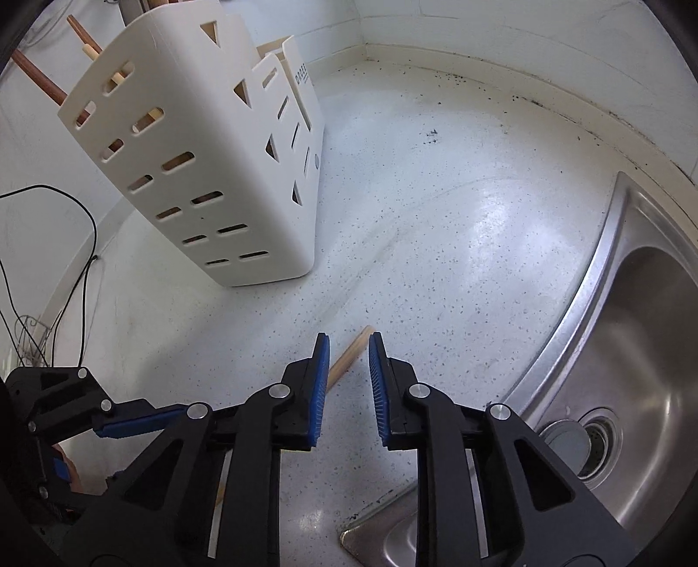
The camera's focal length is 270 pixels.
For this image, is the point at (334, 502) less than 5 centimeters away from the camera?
No
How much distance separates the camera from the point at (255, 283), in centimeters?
18.0
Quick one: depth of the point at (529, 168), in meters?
0.177
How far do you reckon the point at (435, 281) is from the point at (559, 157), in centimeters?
19.1
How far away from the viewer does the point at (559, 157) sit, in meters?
0.176
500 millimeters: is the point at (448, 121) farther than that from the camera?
No
